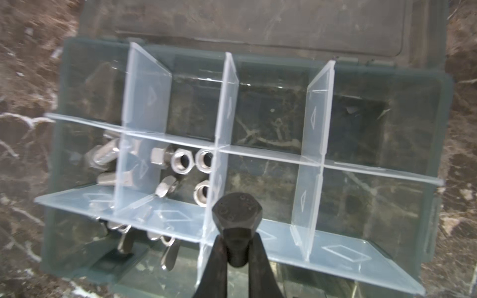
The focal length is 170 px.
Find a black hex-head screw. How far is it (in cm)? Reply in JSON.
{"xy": [237, 211], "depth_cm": 8.0}
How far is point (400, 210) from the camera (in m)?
0.157
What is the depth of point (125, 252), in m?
0.167
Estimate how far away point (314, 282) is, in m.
0.168
